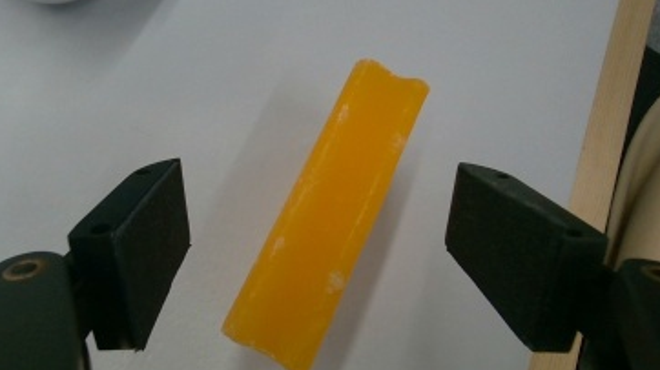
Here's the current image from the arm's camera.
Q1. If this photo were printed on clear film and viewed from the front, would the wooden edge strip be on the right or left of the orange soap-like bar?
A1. right

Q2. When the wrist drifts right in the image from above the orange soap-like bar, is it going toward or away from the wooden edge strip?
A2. toward

